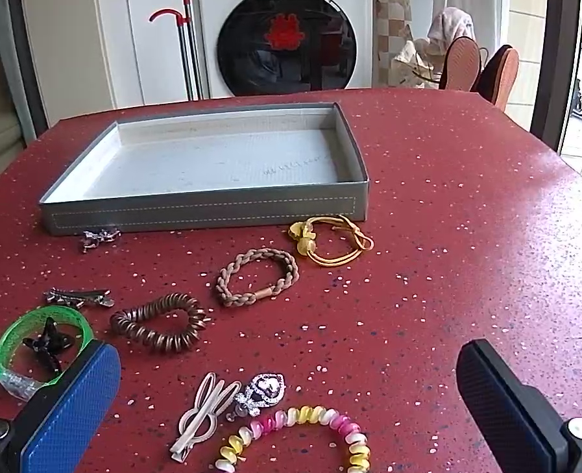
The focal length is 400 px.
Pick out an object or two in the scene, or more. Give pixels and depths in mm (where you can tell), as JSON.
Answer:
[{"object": "coiled brown band", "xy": [161, 323]}, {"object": "red bench", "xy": [492, 281], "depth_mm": 259}, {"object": "pink-yellow bead bracelet", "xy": [294, 466]}, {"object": "yellow cord", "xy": [330, 239]}, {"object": "grey tray", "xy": [207, 213], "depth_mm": 317}, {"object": "braided bracelet", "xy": [259, 278]}]

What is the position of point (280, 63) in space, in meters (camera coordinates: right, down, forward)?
(-0.036, -0.614, 1.329)

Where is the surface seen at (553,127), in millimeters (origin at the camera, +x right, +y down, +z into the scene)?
(820, -335, 1015)

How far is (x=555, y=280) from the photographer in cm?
25.3

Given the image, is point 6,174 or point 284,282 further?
point 6,174

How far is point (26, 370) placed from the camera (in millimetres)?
209

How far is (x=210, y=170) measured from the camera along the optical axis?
406mm

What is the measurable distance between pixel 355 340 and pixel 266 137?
310 mm

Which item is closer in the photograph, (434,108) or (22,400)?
(22,400)

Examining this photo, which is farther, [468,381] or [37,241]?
[37,241]

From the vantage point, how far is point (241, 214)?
1.045ft

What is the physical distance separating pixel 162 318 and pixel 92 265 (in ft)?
0.311

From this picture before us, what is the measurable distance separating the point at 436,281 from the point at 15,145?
4.570 ft

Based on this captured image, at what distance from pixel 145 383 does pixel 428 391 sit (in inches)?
6.20

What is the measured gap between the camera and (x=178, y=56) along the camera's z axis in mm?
1317

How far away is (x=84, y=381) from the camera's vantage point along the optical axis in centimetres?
8.7

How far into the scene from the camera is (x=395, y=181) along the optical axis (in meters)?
0.379

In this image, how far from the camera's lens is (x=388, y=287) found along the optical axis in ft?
0.863
